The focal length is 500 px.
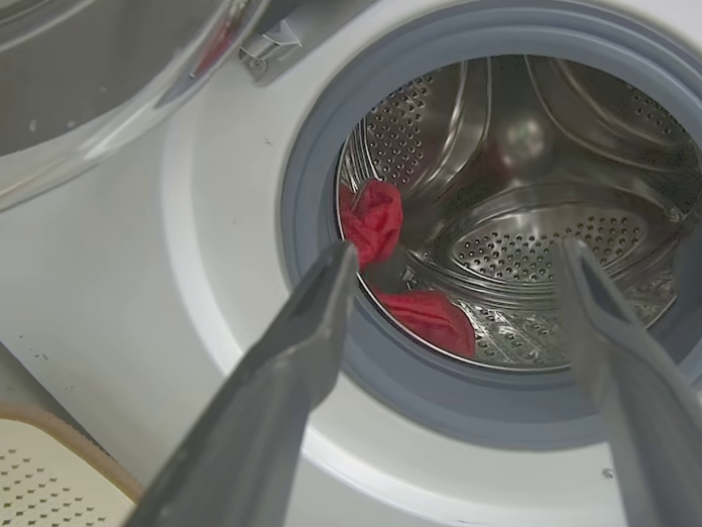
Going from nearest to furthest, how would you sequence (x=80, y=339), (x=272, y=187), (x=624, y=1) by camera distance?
(x=624, y=1) < (x=272, y=187) < (x=80, y=339)

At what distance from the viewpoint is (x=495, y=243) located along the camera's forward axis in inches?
29.30

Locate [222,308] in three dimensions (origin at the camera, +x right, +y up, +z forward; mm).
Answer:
(-102, -36, 443)

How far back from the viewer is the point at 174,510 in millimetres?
63

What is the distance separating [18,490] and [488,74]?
24.96 inches

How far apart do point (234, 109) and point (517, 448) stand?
341 mm

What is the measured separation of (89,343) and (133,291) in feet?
0.285

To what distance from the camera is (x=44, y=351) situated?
20.45 inches

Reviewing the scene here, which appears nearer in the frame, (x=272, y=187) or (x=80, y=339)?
(x=272, y=187)

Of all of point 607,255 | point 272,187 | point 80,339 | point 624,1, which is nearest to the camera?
point 624,1

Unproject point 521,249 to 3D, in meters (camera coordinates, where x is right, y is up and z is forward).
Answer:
(0.258, 0.019, 0.734)

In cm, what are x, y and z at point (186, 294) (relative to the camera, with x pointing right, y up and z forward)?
(-12.4, -2.3, 42.5)

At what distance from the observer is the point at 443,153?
27.86 inches

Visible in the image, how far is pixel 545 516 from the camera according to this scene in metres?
0.417

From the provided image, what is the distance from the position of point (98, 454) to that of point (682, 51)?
1.631 feet

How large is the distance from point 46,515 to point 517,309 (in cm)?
58.2

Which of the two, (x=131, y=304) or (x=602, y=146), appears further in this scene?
(x=602, y=146)

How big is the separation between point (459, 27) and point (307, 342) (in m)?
0.255

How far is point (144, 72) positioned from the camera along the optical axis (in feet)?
0.536

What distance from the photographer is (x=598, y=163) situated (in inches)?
24.67

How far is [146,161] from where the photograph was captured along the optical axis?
37.8cm

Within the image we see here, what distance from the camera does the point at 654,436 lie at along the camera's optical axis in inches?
2.42
